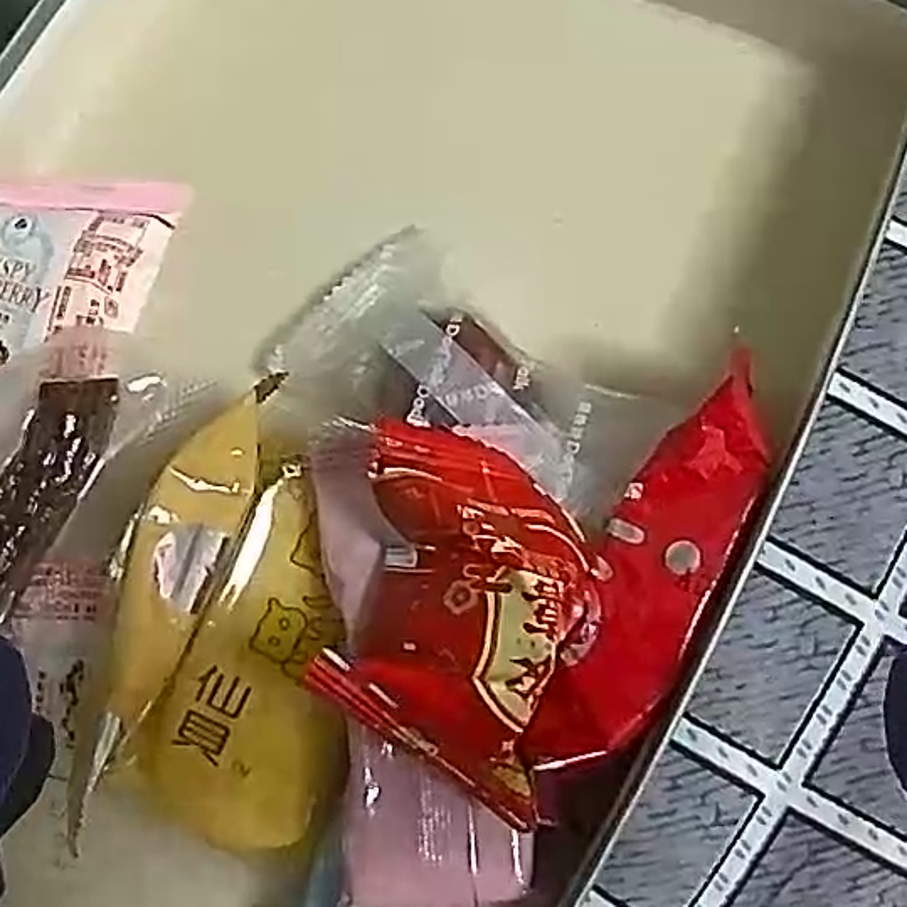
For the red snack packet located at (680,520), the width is 21 millimeters.
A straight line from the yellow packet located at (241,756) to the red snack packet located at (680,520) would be 92 millimeters long.
